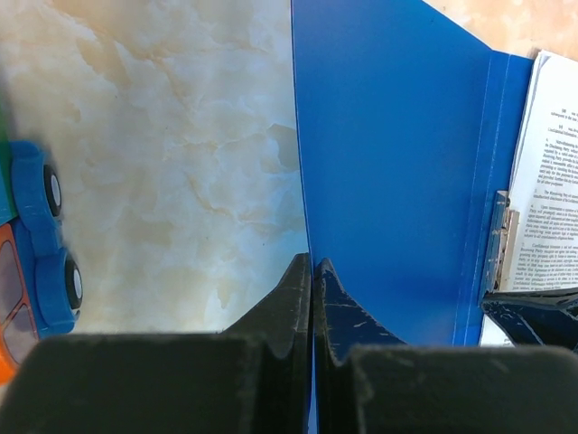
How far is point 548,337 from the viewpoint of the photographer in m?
0.267

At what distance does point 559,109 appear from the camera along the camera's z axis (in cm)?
31.8

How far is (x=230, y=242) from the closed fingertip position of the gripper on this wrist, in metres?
0.100

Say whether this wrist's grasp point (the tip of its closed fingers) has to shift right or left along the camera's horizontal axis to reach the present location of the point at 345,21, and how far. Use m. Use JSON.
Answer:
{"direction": "right", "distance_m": 0.027}

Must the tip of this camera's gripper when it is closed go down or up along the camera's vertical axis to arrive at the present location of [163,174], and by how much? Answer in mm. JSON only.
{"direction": "up", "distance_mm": 43}

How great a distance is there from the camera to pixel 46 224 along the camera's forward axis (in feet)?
0.597

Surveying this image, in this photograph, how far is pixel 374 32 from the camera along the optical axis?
9.94 inches

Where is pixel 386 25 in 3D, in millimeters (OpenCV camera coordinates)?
(65, -127, 255)

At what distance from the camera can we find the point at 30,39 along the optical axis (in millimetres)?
188

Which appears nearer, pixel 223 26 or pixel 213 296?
pixel 223 26

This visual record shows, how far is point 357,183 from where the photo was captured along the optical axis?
26.9cm

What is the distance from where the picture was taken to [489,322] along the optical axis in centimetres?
32.9

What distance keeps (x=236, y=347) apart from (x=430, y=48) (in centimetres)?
28.8

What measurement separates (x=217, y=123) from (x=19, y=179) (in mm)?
98

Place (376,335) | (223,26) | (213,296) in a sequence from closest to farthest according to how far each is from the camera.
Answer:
(376,335) → (223,26) → (213,296)

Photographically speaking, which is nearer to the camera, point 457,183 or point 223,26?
point 223,26

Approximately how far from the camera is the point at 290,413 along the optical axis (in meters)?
0.060

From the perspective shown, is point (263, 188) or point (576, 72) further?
point (576, 72)

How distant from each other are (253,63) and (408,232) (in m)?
0.164

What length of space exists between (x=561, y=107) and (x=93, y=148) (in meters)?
0.357

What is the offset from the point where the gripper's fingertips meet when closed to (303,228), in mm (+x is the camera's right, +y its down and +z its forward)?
(1, -12, 106)

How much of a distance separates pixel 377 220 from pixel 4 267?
215mm

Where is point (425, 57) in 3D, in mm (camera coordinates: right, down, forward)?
(97, -113, 269)

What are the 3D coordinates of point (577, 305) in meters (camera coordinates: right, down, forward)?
(0.183, 0.056, 0.235)

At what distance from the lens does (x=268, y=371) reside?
0.143 feet

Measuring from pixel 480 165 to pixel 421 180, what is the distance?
5.9 centimetres

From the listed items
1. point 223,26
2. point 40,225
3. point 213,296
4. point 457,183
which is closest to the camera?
point 40,225
